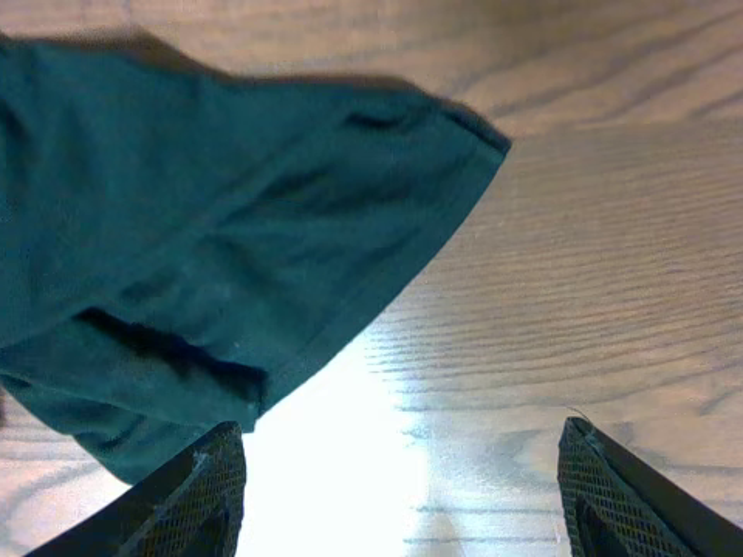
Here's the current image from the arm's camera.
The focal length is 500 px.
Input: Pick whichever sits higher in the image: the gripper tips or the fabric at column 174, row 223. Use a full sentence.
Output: In the image, the fabric at column 174, row 223 appears higher than the gripper tips.
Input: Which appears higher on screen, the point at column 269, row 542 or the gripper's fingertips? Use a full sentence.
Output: The gripper's fingertips are higher in the frame.
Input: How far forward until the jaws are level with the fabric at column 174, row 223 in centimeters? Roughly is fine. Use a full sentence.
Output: Along where the gripper points, the separation between its tips and the fabric is 21 centimeters.
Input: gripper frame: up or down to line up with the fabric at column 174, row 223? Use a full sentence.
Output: In the tool frame, the vertical direction toward the fabric at column 174, row 223 is down.
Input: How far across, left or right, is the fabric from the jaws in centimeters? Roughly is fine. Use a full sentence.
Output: The left/right displacement of the fabric relative to the tool tip is 13 centimeters to the left.
